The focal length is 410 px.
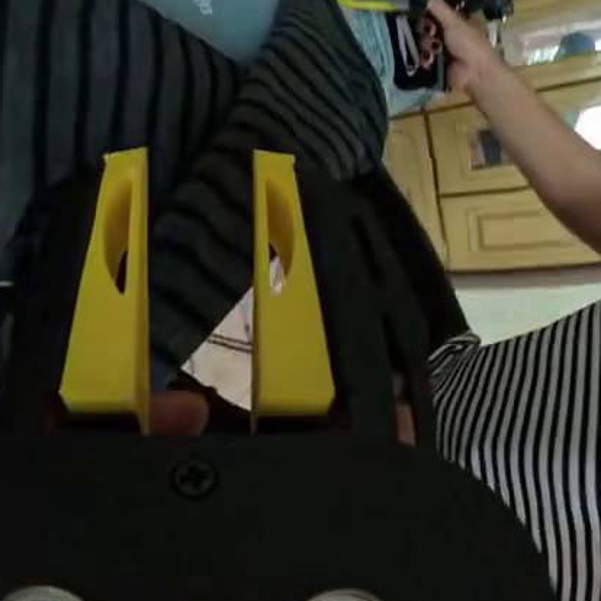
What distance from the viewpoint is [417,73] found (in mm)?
616

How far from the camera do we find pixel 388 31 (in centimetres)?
58.7

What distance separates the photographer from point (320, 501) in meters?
0.058

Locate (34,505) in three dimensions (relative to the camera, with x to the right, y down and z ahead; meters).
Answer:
(-0.033, 0.032, 0.047)

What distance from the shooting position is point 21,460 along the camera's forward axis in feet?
0.163

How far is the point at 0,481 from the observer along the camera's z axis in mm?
47

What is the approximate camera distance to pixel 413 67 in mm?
609

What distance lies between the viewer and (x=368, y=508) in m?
0.059

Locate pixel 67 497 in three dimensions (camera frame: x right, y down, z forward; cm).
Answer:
(-2.9, 3.0, 4.9)

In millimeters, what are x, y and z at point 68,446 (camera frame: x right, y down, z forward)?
(-32, 24, 53)

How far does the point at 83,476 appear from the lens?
0.169ft

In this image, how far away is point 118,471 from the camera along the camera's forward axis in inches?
2.10
